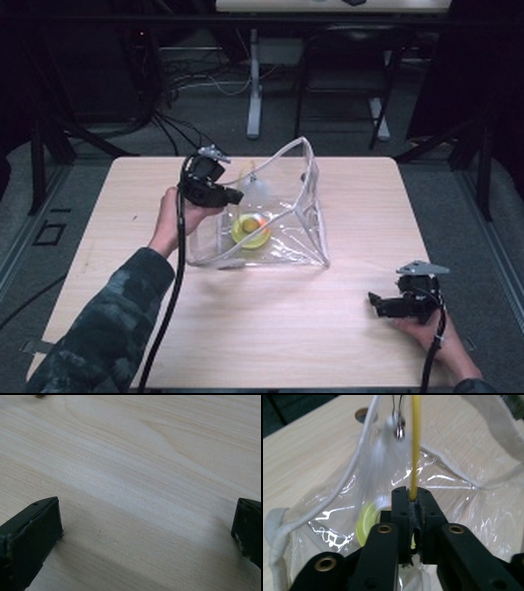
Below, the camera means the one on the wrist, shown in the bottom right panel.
Q1. I need to know which of the surface at [384, 544] and the surface at [308, 446] is farther from the camera.
A1. The surface at [308, 446], by depth.

Q2. The surface at [403, 529] is less than 4 centimetres from camera, true?
A2. no

Q3. Going by depth from the camera, is the surface at [410, 519] the nearer one relative to the surface at [278, 513]?
A3. yes

Q4. how far is it the surface at [460, 470] to the surface at [410, 519]
Measure in cm. A rough figure will do.
A4. It comes to 27 centimetres.

Q5. Under 10 centimetres from the camera, the surface at [495, 506]?
A5. no

Q6. Estimate the distance between the camera and the surface at [460, 470]. Measure in cm. A rough figure will do.
A6. About 33 centimetres.

